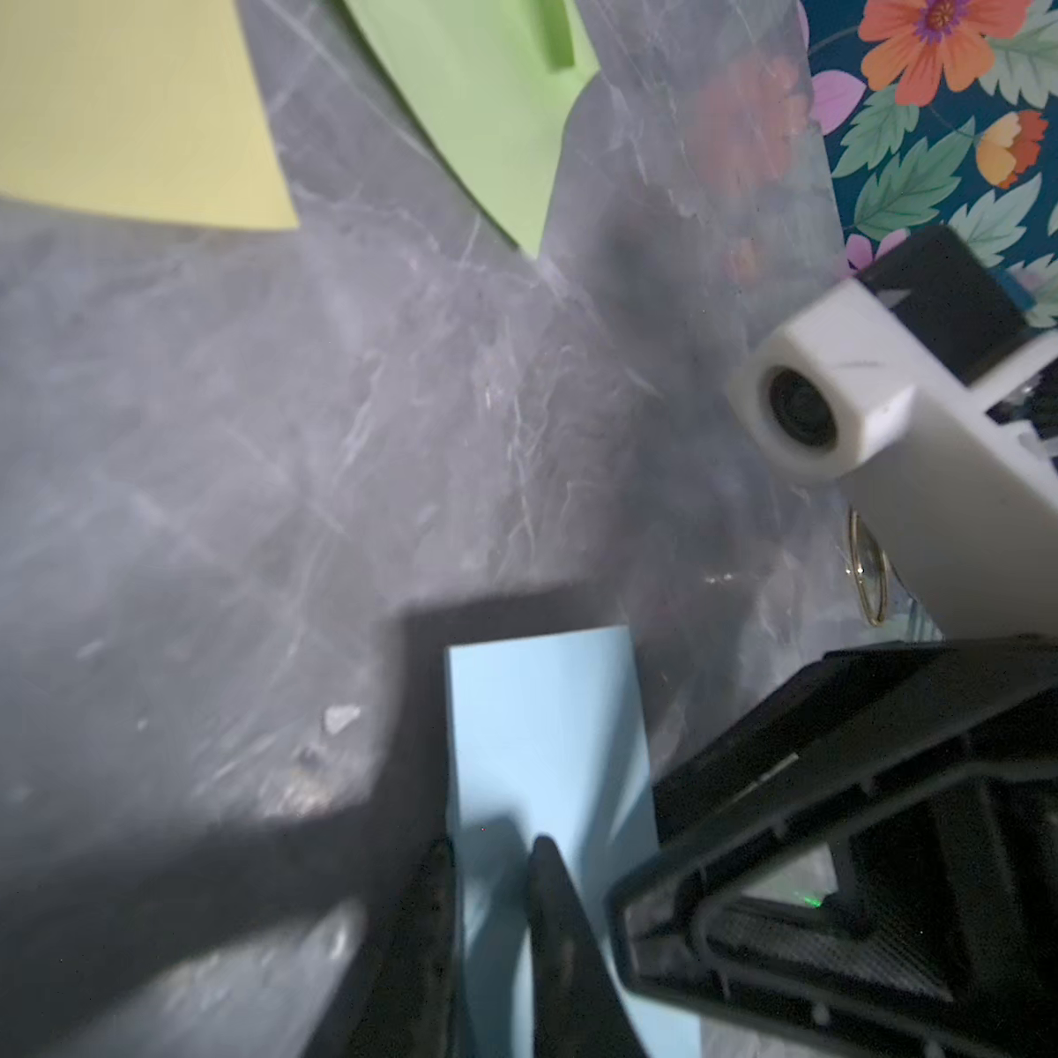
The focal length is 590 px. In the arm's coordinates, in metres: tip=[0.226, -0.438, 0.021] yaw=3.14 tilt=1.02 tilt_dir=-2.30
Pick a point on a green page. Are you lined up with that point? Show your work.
Green page: at (491, 68)
Going straight down, the gripper lands at: (502, 867)
Gap right in the image ≈ -0.004 m
Gap up in the image ≈ 0.142 m
Image right, in the arm's axes = (cos(yaw), sin(yaw)) = (cos(3.14), sin(3.14)) = (-1.000, 0.002)
Image up, in the arm's axes = (-sin(yaw), cos(yaw)) = (-0.002, -1.000)
Move = gap right × image right + gap up × image up = -0.004 × (-1.000, 0.002) + 0.142 × (-0.002, -1.000) = (0.004, -0.142) m
Goal = tip + move = (0.226, -0.438) + (0.004, -0.142) = (0.230, -0.580) m
Distance to move = √(0.004² + (-0.142)²) = 0.142 m
Lined up (within 0.02 m)? 0.142 ≥ 0.02, so no
